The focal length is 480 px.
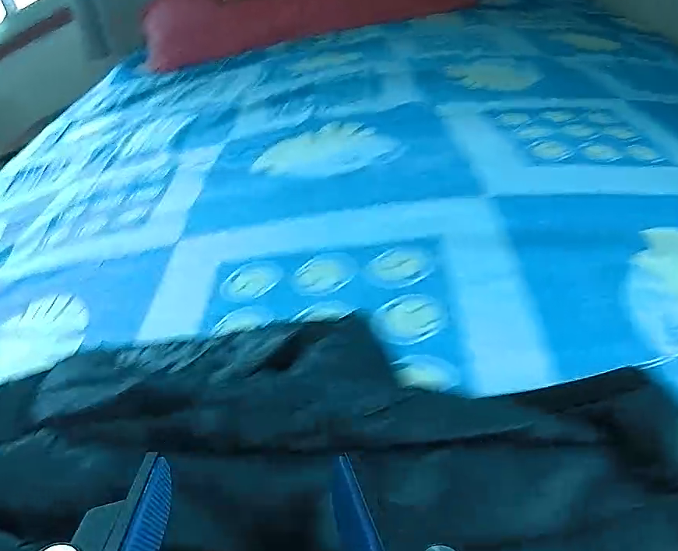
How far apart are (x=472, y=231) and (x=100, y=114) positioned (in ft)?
2.82

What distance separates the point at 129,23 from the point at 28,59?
503 mm

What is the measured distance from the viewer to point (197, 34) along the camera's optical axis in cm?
102.0

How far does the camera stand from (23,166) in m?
0.74

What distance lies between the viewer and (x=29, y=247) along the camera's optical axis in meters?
0.44

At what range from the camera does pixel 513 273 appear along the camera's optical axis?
0.28 m

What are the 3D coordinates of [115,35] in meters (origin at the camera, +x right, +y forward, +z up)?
(-0.670, 1.300, 0.811)

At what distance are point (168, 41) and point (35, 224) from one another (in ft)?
2.52

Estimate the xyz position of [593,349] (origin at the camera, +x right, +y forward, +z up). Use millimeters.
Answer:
(135, 225, -32)

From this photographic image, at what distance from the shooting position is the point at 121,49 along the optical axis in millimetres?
1331

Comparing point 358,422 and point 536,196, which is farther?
point 536,196

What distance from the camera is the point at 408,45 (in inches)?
29.30

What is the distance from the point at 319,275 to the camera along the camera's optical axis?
30.5cm

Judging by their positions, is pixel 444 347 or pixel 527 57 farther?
pixel 527 57

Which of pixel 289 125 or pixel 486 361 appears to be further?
pixel 289 125

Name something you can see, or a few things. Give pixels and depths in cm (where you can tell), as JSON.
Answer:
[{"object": "jacket", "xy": [486, 507]}, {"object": "sheet", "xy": [525, 196], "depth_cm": 33.3}]

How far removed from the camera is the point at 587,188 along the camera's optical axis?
331 mm

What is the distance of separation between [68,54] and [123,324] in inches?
63.07
